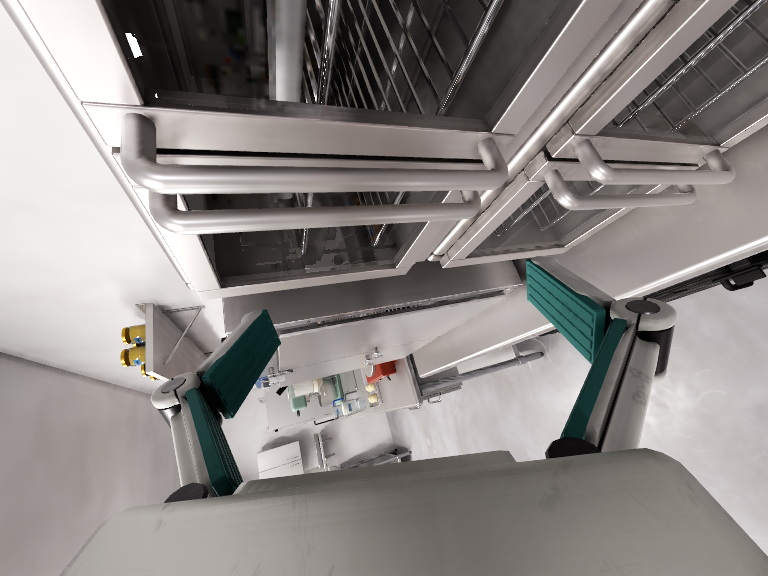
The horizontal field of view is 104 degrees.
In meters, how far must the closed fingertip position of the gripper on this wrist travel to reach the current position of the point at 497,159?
0.142

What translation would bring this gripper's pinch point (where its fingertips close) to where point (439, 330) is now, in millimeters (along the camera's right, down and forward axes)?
(157, 116, 718)

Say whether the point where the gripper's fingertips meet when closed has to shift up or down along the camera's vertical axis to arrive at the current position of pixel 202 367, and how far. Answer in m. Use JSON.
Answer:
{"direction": "down", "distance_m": 0.025}

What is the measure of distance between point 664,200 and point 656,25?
0.694ft

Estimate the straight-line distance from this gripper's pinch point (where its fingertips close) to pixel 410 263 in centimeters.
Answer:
25.3

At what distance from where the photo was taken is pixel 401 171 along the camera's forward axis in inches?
7.48

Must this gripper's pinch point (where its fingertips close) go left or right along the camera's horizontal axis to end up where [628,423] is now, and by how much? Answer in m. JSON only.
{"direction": "right", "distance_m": 0.053}

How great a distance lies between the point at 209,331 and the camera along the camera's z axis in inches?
70.73

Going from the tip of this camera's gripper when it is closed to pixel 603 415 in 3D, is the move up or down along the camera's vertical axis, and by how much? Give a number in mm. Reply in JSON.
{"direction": "down", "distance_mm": 21}

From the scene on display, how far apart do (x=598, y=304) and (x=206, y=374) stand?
0.153m

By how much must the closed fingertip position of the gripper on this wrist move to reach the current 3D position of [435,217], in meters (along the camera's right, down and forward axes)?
(0.035, -0.064, 0.067)

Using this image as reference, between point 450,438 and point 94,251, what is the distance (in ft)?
9.709

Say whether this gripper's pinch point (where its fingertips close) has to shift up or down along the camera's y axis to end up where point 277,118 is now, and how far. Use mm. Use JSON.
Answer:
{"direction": "up", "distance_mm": 106}

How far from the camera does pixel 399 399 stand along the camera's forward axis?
1.586 meters

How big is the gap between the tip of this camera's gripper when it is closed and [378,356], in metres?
0.694

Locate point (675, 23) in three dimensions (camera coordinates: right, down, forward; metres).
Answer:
(0.185, -0.168, 0.193)

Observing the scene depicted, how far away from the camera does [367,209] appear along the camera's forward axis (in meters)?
0.216

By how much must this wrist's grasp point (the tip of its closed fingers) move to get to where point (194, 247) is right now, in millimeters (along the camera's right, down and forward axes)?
(-169, -44, 89)

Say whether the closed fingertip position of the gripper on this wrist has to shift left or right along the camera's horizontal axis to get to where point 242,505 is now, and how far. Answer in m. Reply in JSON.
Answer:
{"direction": "left", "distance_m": 0.029}

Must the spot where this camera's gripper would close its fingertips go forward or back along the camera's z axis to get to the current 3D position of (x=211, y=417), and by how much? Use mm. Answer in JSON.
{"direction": "back", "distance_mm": 61}
